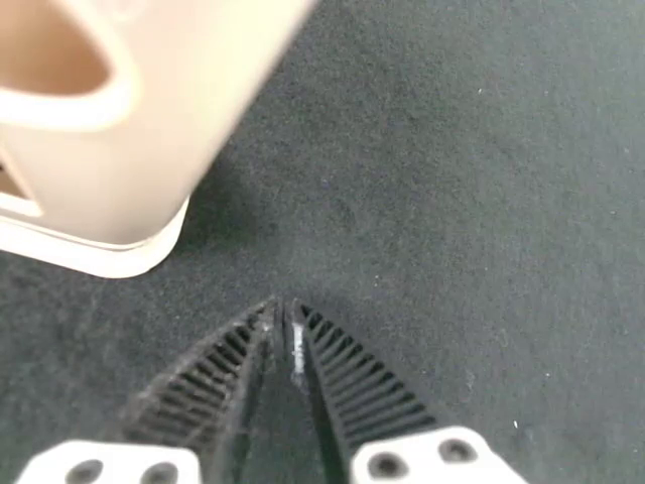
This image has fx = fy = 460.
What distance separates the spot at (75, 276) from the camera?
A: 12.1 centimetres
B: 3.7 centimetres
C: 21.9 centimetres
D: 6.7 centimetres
A
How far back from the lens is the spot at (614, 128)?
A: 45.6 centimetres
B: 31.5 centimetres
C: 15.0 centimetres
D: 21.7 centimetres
D
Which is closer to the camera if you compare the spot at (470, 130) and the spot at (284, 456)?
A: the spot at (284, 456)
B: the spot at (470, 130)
A
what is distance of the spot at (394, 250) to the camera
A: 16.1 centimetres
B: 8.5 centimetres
A
